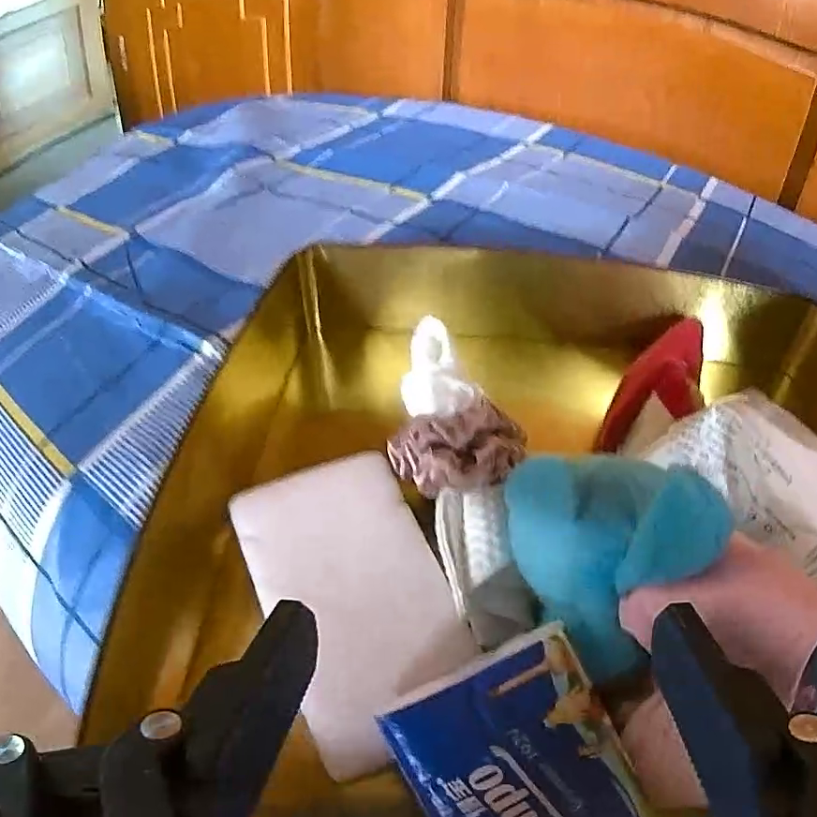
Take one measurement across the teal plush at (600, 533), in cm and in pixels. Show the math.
Actual span ≈ 5.3 cm
Edge pixels: (540, 618), (651, 463)
Span in the image = √((651 − 540)² + (618 − 463)²) = 191 px
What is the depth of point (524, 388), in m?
0.276
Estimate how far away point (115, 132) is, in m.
2.325
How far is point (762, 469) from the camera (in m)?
0.171
